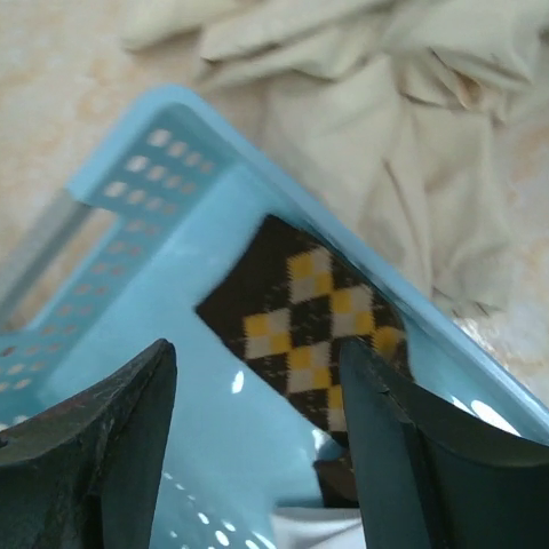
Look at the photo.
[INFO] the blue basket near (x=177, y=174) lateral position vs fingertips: left 4.2 centimeters
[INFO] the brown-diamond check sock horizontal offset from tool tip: right 1.4 centimeters
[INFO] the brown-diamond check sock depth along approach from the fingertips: 7.3 centimeters
